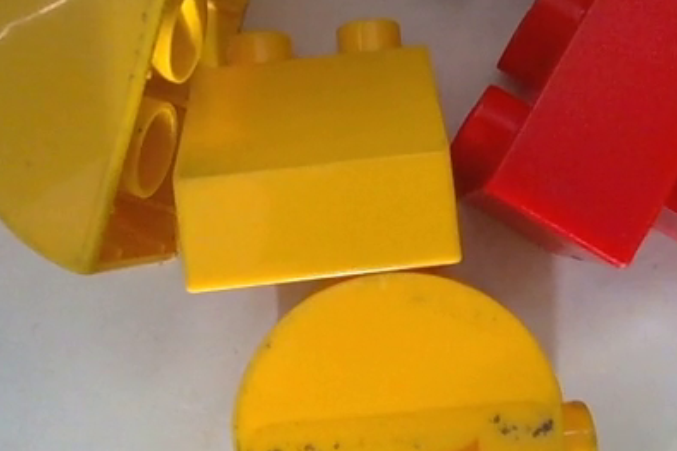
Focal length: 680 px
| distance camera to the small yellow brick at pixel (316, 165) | 7.6 centimetres |
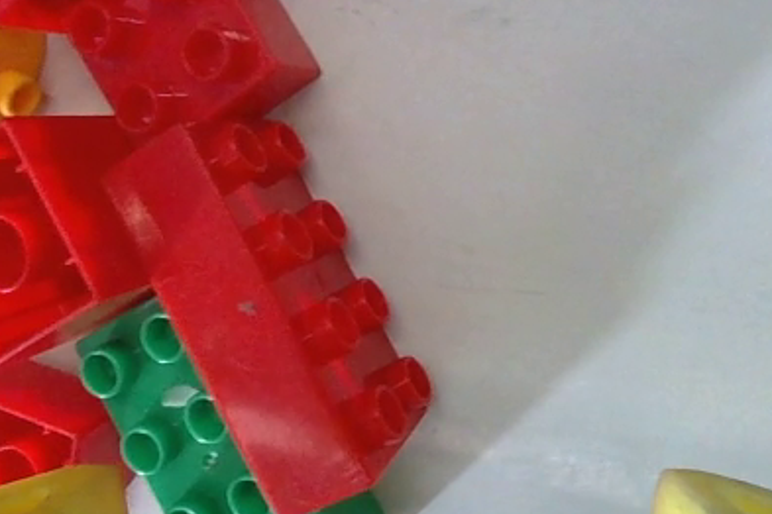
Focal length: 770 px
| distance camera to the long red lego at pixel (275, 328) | 11.8 centimetres |
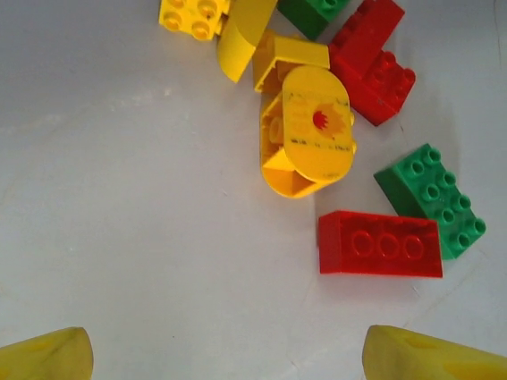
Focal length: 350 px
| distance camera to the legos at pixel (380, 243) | 18.0 centimetres |
